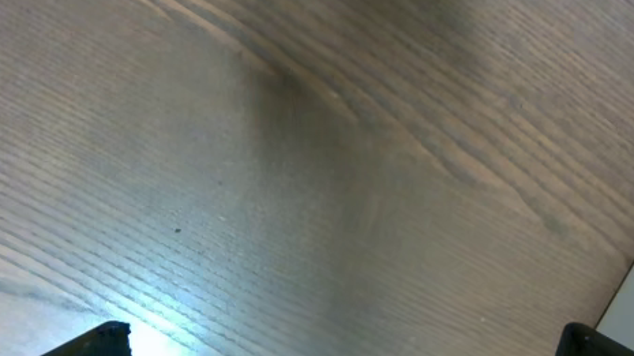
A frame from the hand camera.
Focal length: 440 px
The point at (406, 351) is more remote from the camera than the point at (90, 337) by 22 centimeters.
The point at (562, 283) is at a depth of 33 centimeters.
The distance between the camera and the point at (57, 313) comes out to 27 centimeters.
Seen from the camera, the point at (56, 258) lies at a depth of 27 centimeters.
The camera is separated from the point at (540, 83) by 33 centimeters.
